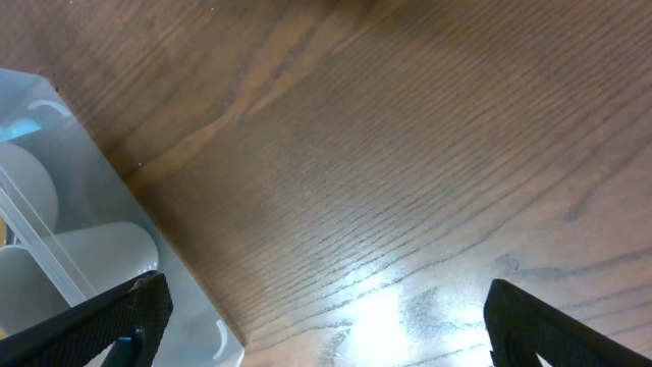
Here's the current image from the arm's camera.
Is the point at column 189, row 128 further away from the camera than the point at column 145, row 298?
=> Yep
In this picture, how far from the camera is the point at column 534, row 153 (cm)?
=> Around 21 centimetres
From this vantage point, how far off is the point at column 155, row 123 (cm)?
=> Around 26 centimetres
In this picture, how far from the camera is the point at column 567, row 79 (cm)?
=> Around 20 centimetres
